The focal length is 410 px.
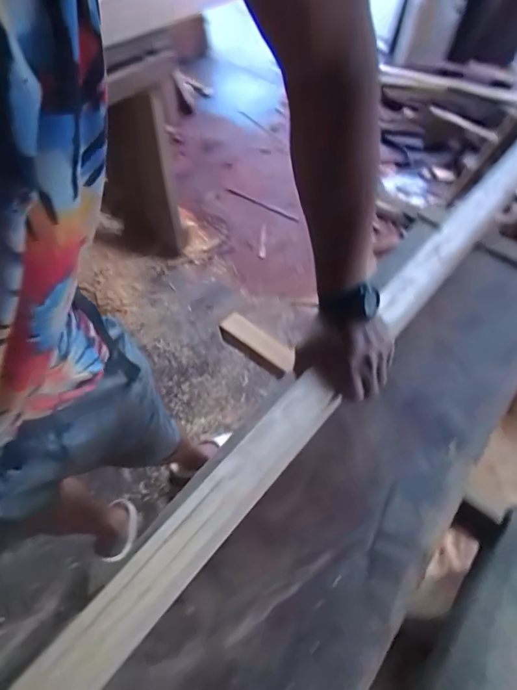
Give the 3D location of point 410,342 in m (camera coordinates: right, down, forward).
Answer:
(0.232, -0.004, 0.626)

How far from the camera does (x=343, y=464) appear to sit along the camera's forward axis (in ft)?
1.78

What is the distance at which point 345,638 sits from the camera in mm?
433

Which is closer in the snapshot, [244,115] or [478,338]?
[478,338]

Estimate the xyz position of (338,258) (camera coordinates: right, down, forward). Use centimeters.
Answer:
(8.7, -9.4, 44.5)

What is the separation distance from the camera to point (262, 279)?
1756 millimetres

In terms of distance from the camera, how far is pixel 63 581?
1081mm

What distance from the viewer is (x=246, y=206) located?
210.1 centimetres

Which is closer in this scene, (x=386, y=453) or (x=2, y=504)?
(x=2, y=504)

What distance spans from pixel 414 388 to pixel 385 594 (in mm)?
276

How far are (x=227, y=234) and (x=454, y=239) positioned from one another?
130.8cm

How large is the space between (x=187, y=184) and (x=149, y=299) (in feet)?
2.90

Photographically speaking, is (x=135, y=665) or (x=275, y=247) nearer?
(x=135, y=665)

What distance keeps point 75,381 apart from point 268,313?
124.6cm

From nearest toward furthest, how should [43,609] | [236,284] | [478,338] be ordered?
[478,338]
[43,609]
[236,284]

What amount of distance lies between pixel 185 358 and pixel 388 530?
1.10 metres

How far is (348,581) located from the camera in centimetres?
46.8

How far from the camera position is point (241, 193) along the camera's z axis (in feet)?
7.31

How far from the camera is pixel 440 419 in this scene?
0.58 meters

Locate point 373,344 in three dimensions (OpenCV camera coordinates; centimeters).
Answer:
(13.7, 0.0, 48.6)

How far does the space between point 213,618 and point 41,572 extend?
35.60 inches

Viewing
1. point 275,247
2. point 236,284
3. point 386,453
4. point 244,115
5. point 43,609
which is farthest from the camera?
point 244,115

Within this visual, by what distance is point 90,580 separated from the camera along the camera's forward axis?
42.39 inches
